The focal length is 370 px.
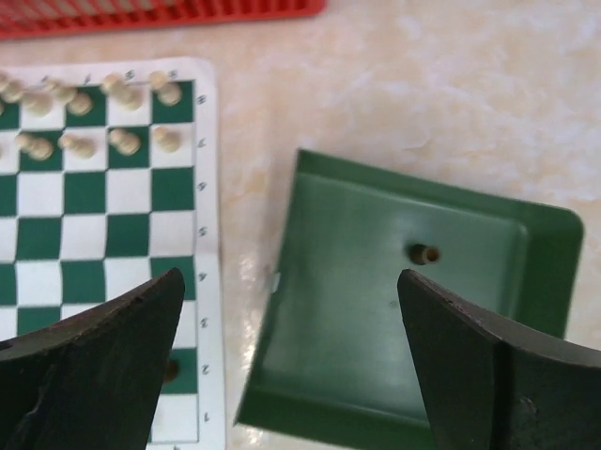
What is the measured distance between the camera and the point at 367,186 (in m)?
0.30

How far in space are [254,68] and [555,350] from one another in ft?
0.98

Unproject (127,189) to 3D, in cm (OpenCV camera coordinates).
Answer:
(-14.4, -3.2, 30.4)

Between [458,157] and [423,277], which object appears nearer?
[423,277]

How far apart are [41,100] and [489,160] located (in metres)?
0.38

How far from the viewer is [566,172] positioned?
30.1 centimetres

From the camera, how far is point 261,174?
30.4cm

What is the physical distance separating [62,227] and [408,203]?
28.6 centimetres

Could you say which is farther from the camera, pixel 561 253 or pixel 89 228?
pixel 89 228

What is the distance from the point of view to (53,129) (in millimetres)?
308

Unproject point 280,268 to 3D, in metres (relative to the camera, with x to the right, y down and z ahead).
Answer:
(-0.016, 0.032, 0.294)

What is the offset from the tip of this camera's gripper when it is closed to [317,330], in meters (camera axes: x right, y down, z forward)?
(0.018, 0.062, 0.145)

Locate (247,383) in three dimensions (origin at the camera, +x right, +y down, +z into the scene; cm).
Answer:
(-3.9, 11.6, 27.3)

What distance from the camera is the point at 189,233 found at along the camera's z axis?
0.30 meters

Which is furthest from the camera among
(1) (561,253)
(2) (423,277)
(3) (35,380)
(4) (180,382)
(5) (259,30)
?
(5) (259,30)

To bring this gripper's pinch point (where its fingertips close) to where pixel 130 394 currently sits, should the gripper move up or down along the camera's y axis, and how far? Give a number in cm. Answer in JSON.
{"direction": "down", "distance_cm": 2.6}

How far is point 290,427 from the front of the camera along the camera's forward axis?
243 mm

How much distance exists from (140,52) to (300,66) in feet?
0.45

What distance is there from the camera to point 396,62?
309mm

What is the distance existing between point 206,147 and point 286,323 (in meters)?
0.16

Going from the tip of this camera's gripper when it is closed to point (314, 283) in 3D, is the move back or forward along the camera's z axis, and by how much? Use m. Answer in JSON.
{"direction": "forward", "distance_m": 0.147}

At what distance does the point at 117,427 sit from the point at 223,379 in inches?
8.36

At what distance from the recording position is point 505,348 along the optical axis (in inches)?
2.97

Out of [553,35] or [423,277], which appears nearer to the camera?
[423,277]

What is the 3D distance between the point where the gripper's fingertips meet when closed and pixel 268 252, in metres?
0.15

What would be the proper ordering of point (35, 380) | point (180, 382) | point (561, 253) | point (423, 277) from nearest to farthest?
point (35, 380), point (423, 277), point (561, 253), point (180, 382)

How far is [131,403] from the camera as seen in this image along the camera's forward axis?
0.334 feet
